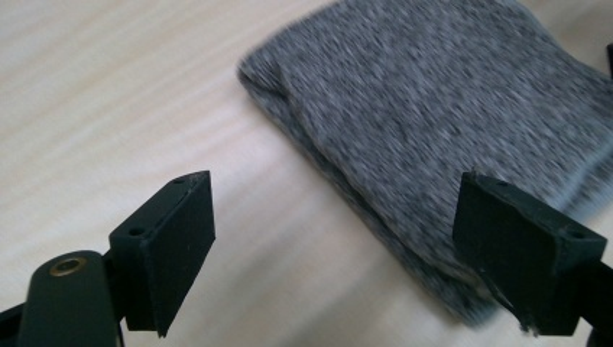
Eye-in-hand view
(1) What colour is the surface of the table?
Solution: Pale beige
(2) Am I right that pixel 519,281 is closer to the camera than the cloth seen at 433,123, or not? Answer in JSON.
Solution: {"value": true}
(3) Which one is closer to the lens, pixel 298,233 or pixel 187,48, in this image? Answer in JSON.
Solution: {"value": "pixel 298,233"}
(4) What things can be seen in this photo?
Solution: A folded grey cloth, a light wooden surface, black gripper fingers
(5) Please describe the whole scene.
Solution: A folded, speckled grey cloth lies on a pale wood-grain surface. Two black gripper fingers reach in from the lower left and lower right, with the right one over part of the cloth. The picture is slightly blurry.
